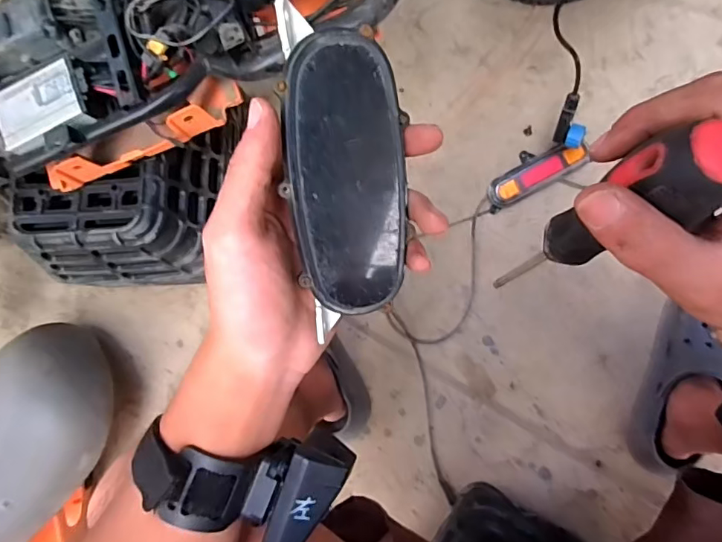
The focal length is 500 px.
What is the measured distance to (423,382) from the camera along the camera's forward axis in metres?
0.731

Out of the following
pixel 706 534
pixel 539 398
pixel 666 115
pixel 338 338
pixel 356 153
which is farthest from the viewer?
pixel 338 338

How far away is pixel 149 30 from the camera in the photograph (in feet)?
1.776

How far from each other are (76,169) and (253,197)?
47.7 centimetres

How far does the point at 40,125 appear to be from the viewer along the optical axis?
0.548m

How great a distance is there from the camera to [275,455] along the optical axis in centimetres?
26.8

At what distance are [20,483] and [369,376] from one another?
47.4 cm

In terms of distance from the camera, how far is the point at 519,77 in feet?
2.448

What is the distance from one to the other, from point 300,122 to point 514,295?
0.559 m

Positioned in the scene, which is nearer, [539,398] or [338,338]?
[539,398]

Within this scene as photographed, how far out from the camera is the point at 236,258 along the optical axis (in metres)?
0.213

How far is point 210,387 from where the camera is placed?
24.2 centimetres

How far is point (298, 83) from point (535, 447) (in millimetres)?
639

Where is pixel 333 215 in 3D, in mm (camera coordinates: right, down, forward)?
(-12, -25, 230)

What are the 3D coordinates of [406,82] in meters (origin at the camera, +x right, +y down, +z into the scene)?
(0.075, -0.301, 0.787)

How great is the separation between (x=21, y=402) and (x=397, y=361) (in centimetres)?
50.3

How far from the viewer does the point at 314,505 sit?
0.261 meters

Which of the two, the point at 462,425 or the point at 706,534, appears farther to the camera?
the point at 462,425

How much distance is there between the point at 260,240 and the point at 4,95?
0.508m

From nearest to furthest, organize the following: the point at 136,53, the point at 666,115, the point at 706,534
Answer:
1. the point at 666,115
2. the point at 706,534
3. the point at 136,53

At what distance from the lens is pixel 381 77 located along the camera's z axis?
215mm

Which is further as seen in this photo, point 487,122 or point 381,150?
point 487,122

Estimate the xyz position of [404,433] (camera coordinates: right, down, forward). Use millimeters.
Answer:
(65, 238, 728)
